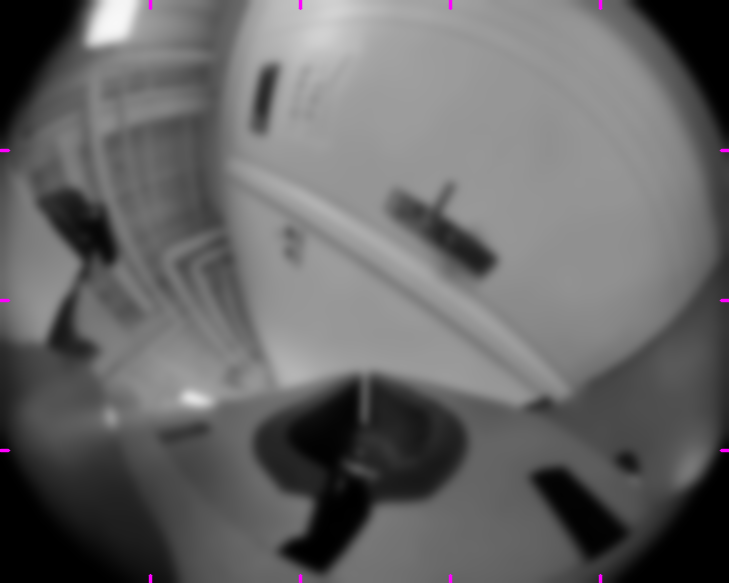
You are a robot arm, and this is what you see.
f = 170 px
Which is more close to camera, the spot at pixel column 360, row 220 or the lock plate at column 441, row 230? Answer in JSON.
{"result": "lock plate at column 441, row 230"}

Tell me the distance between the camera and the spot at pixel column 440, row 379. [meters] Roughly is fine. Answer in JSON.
{"result_m": 0.75}

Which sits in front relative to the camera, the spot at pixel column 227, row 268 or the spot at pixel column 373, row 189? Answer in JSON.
{"result": "spot at pixel column 373, row 189"}

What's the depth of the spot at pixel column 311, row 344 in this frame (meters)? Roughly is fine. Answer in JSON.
{"result_m": 1.21}

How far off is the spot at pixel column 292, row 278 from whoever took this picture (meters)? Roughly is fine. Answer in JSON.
{"result_m": 0.88}

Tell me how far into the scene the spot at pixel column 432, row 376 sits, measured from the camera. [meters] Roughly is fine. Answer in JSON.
{"result_m": 0.76}

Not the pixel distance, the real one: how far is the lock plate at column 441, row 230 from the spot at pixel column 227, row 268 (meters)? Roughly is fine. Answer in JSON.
{"result_m": 1.52}

